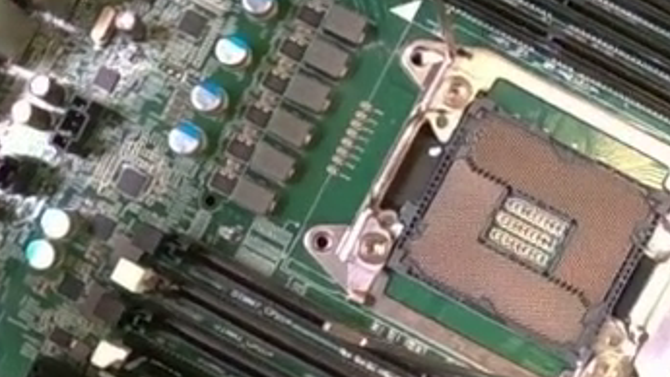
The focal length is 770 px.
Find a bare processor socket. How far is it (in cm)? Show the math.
Position in the image: (525, 224)
Endpoints: (432, 181), (628, 279)
Span in pixels = √((628 - 432)² + (279 - 181)²) = 219 px
Actual span ≈ 5.9 cm
Depth = focal length × actual span / span in pixels = 770 × 5.9 / 219 = 20.7 cm
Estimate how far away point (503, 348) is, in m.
0.207
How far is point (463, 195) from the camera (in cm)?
20.5
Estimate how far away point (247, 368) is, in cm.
20.6
